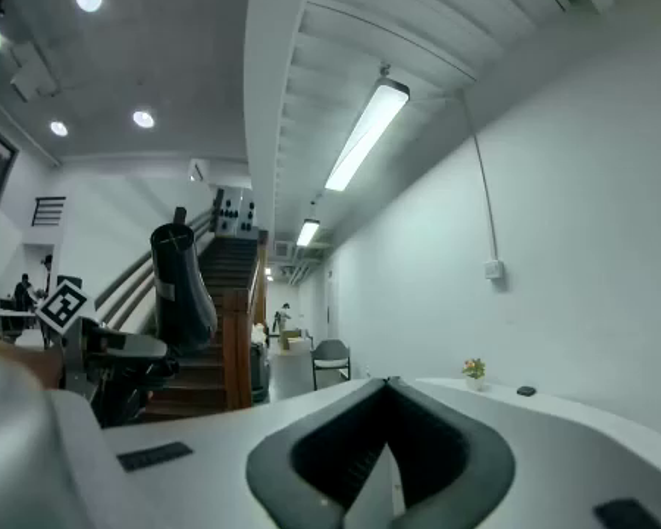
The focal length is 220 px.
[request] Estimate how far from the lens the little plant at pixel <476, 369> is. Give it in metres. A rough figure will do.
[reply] 0.80
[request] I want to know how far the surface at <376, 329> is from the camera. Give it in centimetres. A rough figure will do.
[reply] 213
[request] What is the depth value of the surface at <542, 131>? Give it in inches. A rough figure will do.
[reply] 24
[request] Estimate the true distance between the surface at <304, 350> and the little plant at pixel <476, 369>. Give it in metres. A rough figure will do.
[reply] 3.97
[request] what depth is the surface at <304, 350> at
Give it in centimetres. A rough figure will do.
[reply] 438
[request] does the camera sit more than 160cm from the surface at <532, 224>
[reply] Nope.
